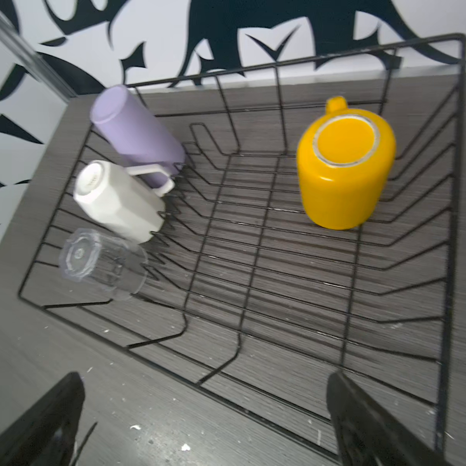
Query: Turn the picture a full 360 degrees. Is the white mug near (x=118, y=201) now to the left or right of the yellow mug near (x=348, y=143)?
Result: left
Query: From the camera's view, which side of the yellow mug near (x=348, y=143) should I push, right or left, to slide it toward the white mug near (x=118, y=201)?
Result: right
